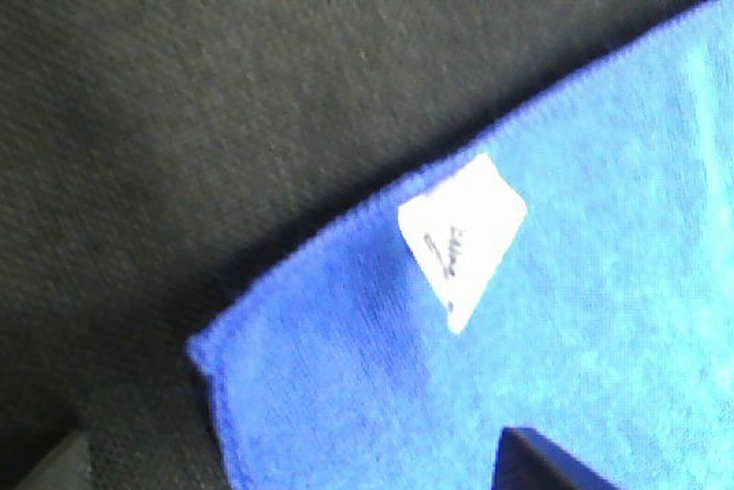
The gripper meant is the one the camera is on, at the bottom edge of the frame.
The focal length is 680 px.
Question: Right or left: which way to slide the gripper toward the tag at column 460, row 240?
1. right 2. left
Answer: 1

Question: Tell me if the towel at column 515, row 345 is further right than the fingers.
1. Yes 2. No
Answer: 1

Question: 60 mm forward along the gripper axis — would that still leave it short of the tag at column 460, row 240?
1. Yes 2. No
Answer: 2

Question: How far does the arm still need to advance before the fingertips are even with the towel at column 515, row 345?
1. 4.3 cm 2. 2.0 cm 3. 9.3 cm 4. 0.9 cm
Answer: 1

